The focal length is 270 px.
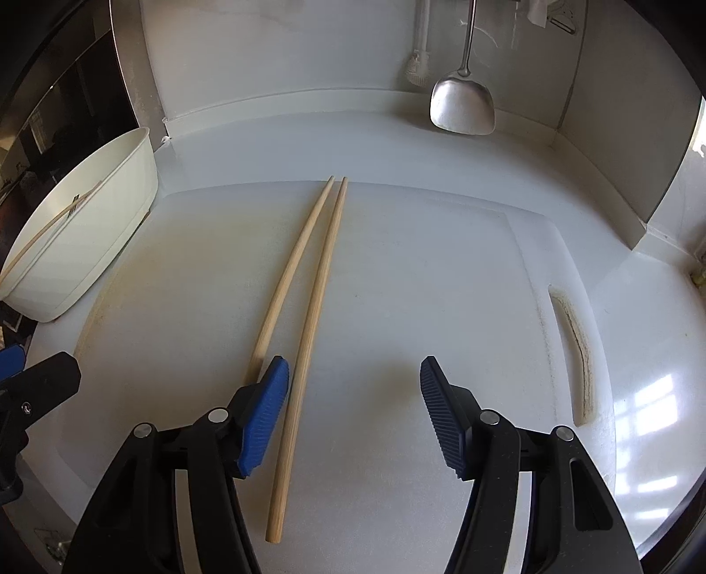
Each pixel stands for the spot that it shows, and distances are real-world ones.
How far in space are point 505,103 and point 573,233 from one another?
0.944 feet

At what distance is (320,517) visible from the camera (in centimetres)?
8.9

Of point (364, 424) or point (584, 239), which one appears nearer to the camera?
point (364, 424)

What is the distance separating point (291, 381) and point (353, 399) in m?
0.030

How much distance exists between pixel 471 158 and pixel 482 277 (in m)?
0.202

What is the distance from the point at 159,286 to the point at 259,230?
0.279 ft

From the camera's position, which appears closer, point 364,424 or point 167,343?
point 364,424

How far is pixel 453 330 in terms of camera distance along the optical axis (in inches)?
5.48

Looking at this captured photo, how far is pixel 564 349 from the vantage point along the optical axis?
13.3 cm

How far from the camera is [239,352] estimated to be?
0.132 meters

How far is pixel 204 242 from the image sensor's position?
0.179 meters

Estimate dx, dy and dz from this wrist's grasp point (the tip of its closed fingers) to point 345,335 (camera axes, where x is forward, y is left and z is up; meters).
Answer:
(0.008, 0.006, 0.019)

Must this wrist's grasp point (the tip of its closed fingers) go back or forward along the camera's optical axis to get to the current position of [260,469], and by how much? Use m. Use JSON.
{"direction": "back", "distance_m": 0.029}

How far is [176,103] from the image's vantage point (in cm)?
32.5

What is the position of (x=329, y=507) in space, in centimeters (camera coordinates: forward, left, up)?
(9.2, 1.1, -8.9)

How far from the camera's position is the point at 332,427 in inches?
4.42

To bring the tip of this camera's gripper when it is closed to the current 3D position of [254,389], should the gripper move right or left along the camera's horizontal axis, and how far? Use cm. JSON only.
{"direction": "left", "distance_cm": 3.7}

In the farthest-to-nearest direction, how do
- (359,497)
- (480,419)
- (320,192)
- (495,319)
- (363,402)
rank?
(320,192), (495,319), (363,402), (359,497), (480,419)

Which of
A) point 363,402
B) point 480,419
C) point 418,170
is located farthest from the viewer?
point 418,170

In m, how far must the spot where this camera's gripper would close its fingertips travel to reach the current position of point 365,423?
0.024

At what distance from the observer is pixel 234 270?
0.533 feet

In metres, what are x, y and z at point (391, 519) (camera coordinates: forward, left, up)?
(0.089, -0.016, -0.094)

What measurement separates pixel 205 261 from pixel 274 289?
0.207ft

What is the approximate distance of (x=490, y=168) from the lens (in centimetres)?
26.2

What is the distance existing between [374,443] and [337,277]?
9.3cm

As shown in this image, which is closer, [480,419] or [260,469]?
[480,419]

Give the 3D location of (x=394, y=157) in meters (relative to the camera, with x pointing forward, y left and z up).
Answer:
(0.261, -0.043, 0.154)
